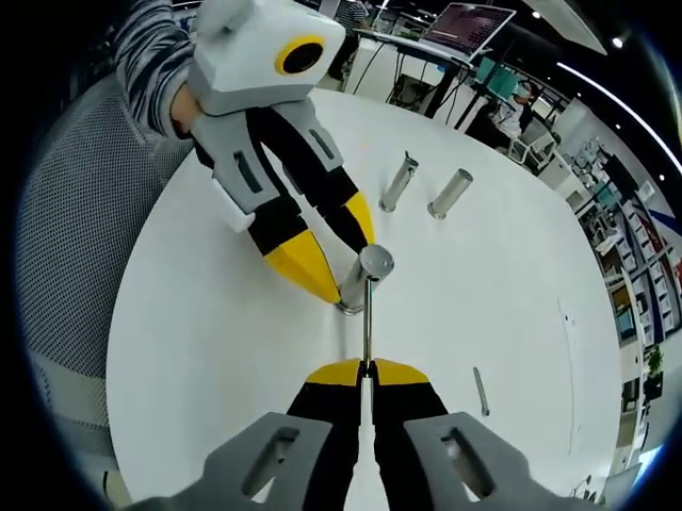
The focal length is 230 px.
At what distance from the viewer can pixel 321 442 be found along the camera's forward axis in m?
0.04

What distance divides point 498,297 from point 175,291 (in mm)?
315

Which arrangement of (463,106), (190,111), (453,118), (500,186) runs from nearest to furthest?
(190,111), (500,186), (463,106), (453,118)

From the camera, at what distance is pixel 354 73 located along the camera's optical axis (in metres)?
1.36

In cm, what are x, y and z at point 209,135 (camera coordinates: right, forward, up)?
(-7.3, 8.2, 6.2)

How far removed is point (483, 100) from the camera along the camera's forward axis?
53.70 inches

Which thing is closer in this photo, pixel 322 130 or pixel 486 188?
pixel 322 130

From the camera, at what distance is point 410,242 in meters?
0.22

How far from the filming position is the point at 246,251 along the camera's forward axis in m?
0.17

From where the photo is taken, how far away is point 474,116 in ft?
4.95

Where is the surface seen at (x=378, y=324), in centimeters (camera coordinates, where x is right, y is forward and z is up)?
(1.8, 16.8, -4.9)

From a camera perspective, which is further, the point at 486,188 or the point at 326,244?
the point at 486,188

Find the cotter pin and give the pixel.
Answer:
[368,320]

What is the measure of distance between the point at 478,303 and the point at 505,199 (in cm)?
26.3

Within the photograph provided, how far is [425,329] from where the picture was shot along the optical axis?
0.579ft

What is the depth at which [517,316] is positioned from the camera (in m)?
0.21

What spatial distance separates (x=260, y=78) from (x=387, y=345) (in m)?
0.19

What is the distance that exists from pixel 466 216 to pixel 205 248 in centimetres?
29.8
